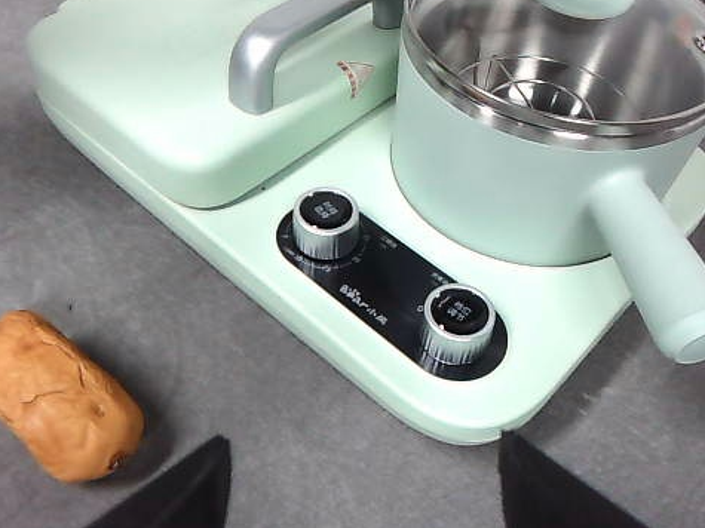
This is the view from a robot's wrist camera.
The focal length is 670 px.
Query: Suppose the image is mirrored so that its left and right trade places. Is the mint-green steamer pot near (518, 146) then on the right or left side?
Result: left
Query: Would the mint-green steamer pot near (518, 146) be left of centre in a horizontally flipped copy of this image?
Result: yes
